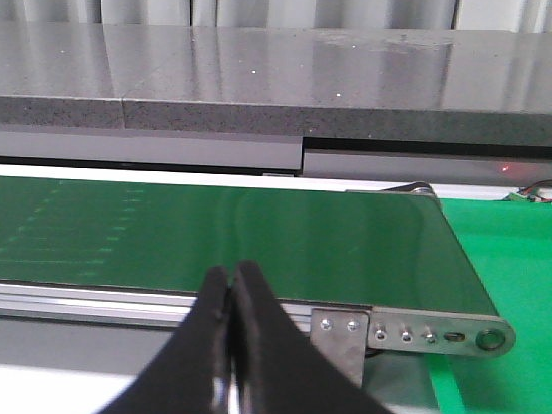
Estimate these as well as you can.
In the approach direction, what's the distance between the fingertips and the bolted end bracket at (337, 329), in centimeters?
14.9 cm
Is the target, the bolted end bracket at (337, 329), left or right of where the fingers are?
right
